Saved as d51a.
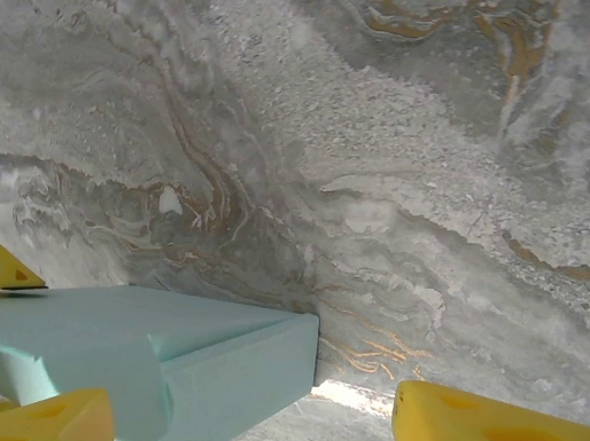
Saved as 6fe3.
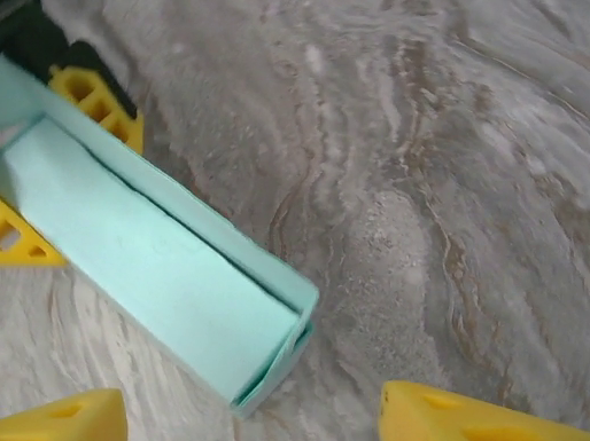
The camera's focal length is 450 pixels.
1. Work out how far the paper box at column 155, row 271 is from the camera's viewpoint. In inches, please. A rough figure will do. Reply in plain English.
The depth is 7 inches.
